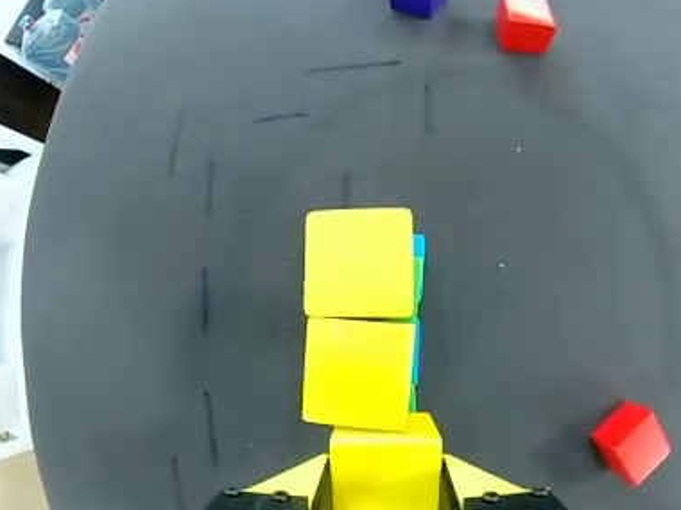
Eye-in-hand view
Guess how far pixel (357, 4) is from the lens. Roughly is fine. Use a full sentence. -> The scene depth at pixel (357, 4) is 227 mm.
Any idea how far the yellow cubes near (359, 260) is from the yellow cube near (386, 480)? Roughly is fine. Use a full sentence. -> The yellow cubes near (359, 260) and the yellow cube near (386, 480) sit about 63 mm from each other.
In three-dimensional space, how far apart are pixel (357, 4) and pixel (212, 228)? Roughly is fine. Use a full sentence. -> The distance from pixel (357, 4) to pixel (212, 228) is 183 mm.
